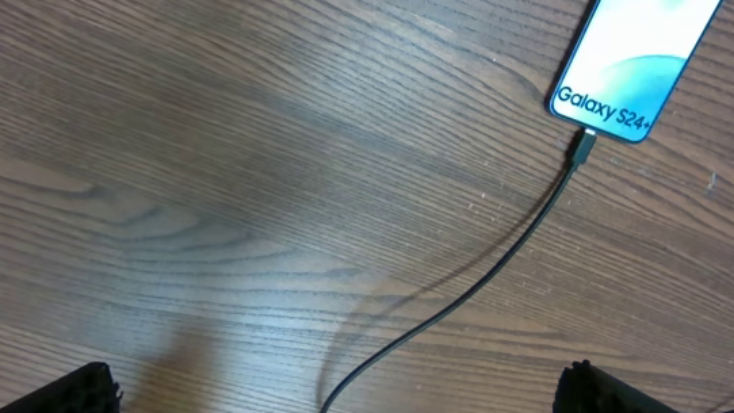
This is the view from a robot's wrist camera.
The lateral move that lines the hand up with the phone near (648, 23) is 19.3 cm to the right.
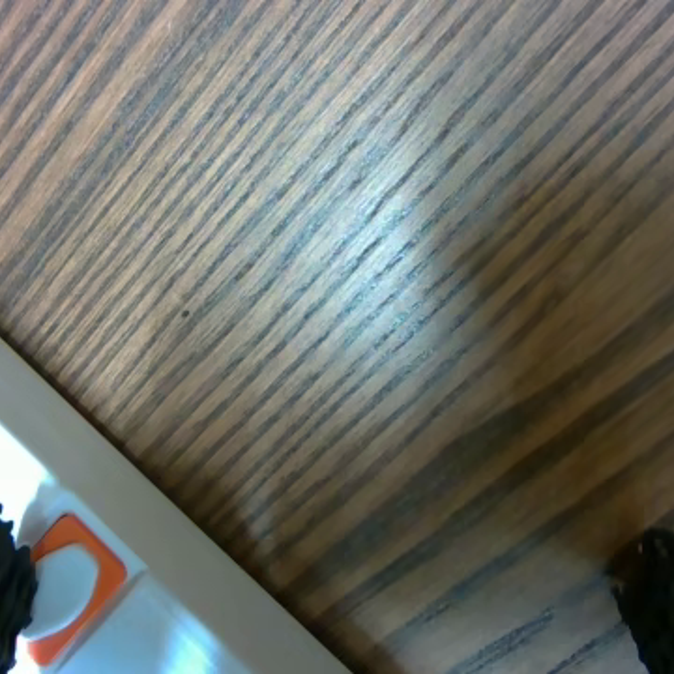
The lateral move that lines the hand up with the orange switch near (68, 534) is 4.7 cm to the left.
